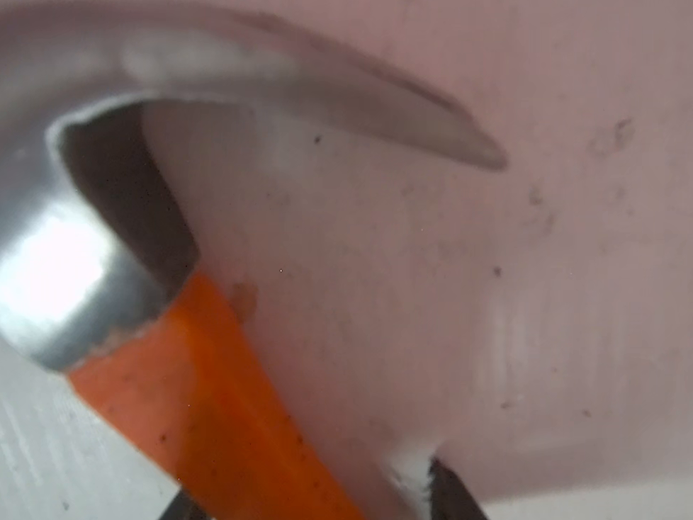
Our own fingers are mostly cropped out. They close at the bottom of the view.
1. The handle at (x=179, y=385): nearer than 7 centimetres to the end effector's fingertips?
[A] No [B] Yes
[B]
